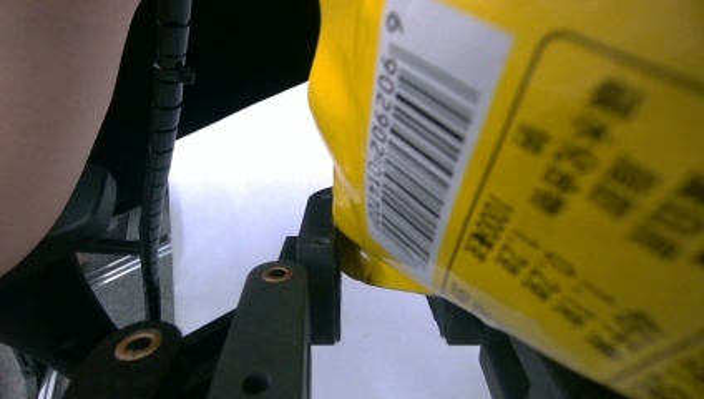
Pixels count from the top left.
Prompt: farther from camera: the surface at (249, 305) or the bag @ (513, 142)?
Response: The surface at (249, 305) lies farther out.

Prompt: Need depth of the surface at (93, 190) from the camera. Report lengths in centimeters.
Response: The camera is 25.7 centimeters from the surface at (93, 190).

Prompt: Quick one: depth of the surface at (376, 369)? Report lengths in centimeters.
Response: Estimated at 18.9 centimeters.

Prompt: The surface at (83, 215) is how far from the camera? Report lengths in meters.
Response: The camera is 0.239 meters from the surface at (83, 215).

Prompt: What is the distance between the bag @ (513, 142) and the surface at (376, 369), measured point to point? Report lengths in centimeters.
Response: ~17.7 centimeters

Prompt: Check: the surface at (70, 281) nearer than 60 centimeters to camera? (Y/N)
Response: Y.

